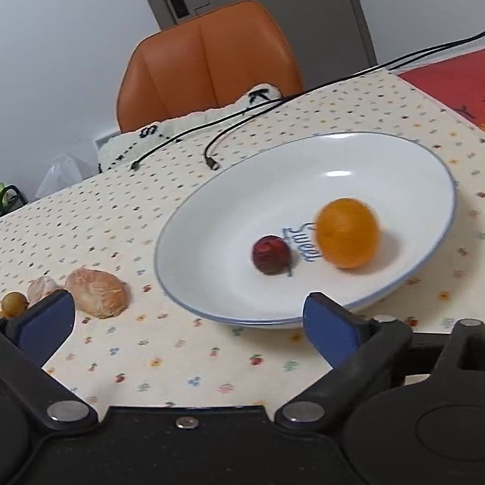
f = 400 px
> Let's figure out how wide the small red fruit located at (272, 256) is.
0.026 meters
